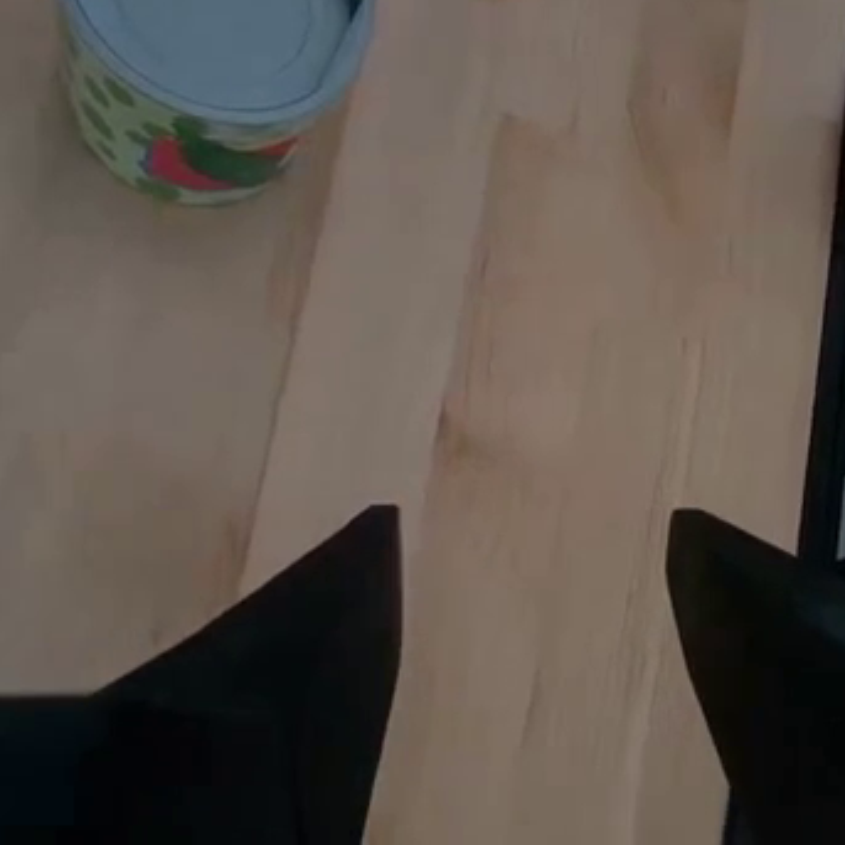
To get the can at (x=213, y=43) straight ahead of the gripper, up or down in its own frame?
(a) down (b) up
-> b
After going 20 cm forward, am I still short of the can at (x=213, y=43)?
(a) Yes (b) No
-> b
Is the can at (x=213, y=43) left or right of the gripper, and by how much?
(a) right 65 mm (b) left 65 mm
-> b
